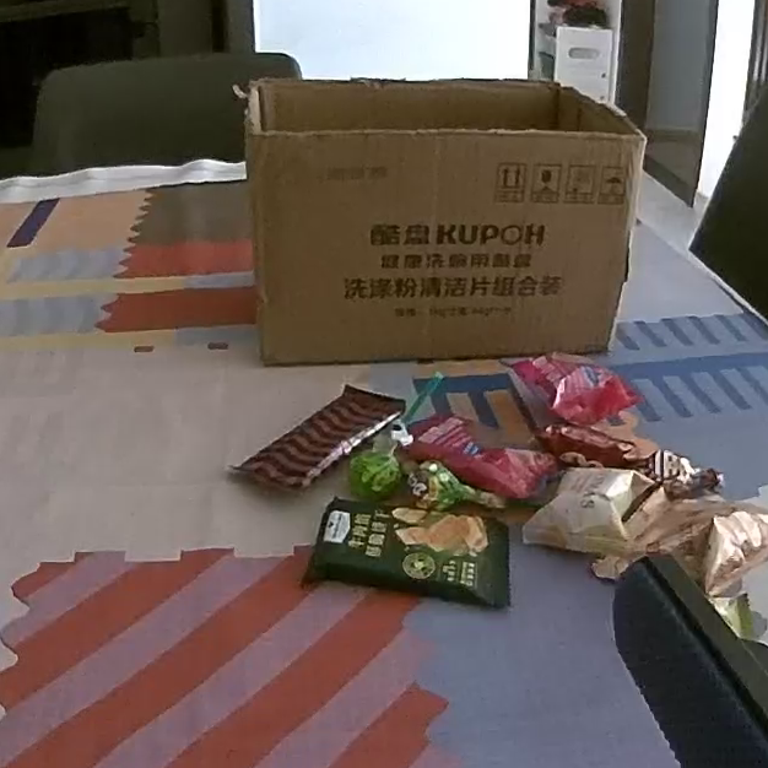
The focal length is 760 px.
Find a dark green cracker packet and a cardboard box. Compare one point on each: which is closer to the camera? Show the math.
Dark green cracker packet: pixel (450, 555), depth ≈ 31.8 cm
Cardboard box: pixel (417, 217), depth ≈ 41.9 cm
Comparison: 31.8 < 41.9
Answer: dark green cracker packet
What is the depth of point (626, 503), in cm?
33.0
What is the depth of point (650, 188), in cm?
300.8
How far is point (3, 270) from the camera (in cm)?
62.8
